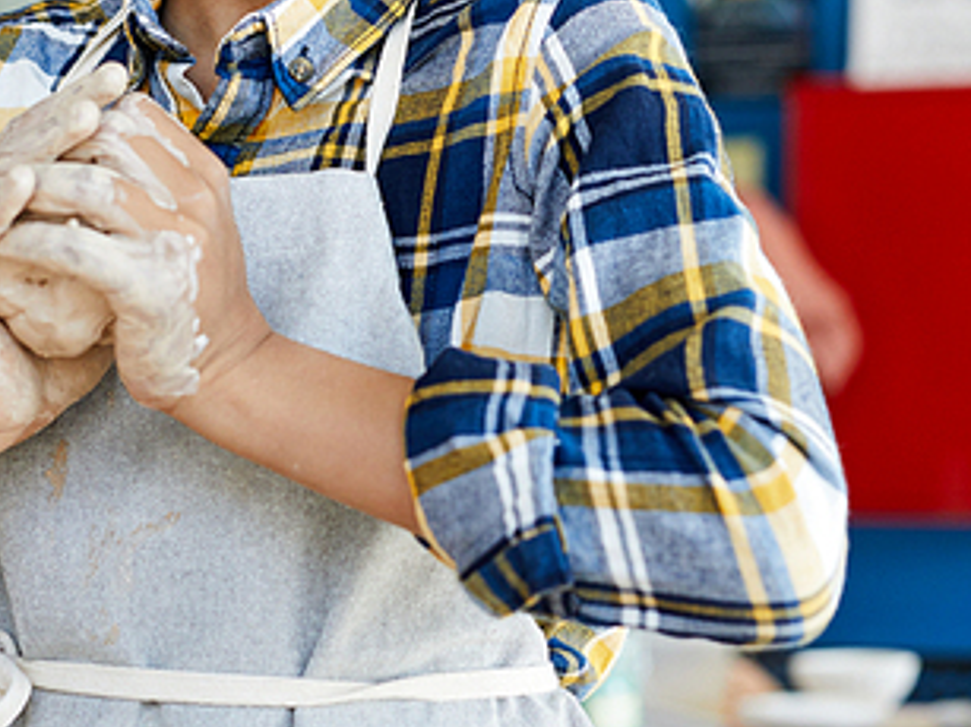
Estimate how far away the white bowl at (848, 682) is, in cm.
244.7
